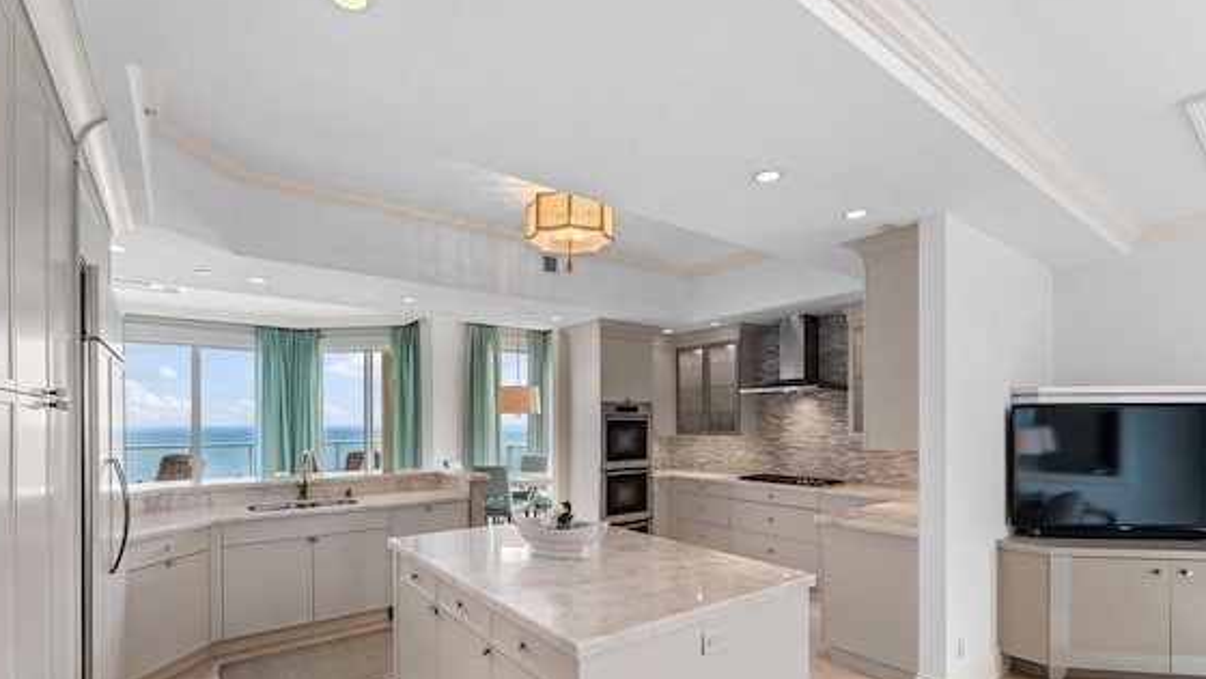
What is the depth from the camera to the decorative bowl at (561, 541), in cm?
246.3
